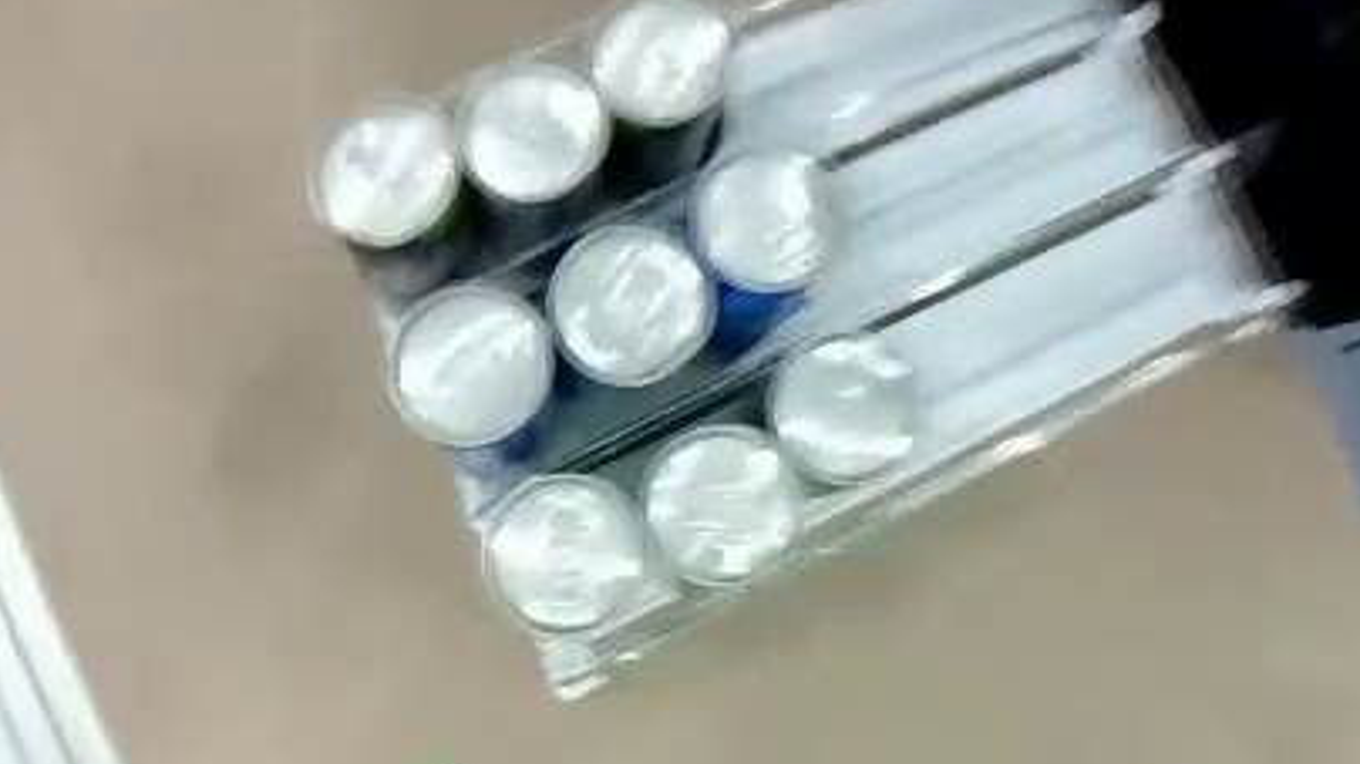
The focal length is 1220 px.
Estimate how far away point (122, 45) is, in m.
0.499
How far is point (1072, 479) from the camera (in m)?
0.553
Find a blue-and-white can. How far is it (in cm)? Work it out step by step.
Location: (759, 213)
Edges: (700, 255), (836, 237)
Size in pixels = √((836 − 700)² + (255 − 237)²) = 137 px
Real size ≈ 4.6 cm
Distance = focal length × real size ÷ size in pixels = 1220 × 4.6 ÷ 137 = 41.0 cm
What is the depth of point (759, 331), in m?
0.466
